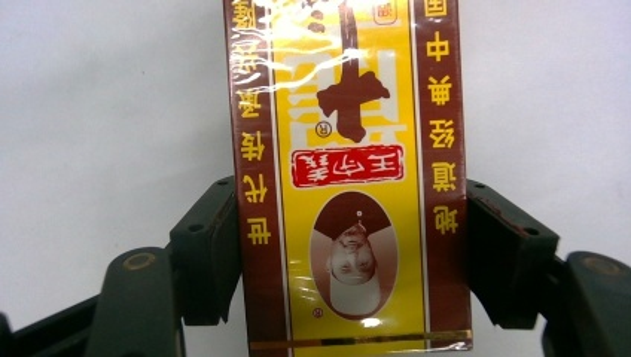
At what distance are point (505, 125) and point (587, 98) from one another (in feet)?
0.115

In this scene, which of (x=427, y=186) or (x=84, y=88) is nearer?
(x=427, y=186)

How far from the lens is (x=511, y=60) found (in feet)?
0.449

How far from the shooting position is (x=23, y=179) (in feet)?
0.473

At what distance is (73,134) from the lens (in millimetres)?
142

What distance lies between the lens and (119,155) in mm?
143

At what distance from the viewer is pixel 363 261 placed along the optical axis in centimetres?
7.9

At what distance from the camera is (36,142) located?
0.143 meters

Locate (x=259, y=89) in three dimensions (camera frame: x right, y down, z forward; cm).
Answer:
(-1.3, -2.1, 7.5)

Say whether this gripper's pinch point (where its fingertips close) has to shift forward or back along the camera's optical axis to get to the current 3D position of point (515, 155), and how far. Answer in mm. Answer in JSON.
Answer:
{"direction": "forward", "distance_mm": 27}

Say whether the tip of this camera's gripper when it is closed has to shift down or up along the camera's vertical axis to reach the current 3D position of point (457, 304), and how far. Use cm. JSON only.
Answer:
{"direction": "down", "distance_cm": 2.4}

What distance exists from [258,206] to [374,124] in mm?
33

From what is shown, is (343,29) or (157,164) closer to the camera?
(343,29)

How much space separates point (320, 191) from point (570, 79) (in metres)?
0.131

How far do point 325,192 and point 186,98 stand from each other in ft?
0.309

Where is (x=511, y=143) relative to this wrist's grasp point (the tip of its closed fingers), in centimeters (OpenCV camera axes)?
(7.6, -2.3, 2.7)

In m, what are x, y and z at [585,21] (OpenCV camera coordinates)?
(0.113, -0.066, 0.134)

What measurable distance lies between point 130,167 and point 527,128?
0.175 m

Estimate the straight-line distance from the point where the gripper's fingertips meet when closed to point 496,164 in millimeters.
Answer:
76

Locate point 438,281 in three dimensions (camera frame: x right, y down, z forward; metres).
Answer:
(0.030, 0.025, 0.079)

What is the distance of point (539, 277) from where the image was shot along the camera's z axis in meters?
0.066

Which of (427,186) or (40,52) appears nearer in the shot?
(427,186)

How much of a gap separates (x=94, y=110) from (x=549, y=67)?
198mm

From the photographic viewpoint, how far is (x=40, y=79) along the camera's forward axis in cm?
14.0

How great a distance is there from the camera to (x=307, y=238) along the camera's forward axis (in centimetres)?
7.8
